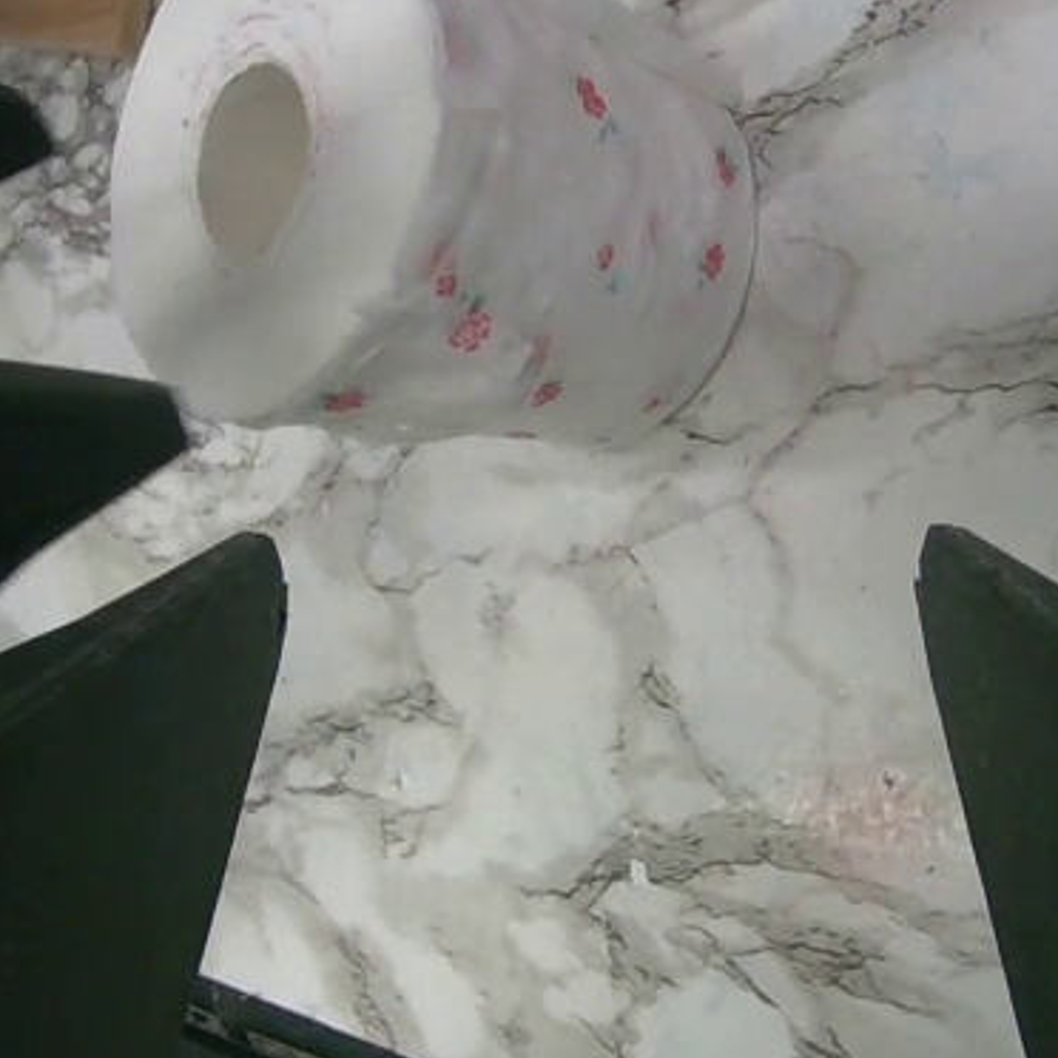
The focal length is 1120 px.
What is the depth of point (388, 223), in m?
0.200
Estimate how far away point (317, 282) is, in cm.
21.0
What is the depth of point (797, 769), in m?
0.274
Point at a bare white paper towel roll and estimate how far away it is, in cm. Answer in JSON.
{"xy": [436, 191], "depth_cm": 19.8}
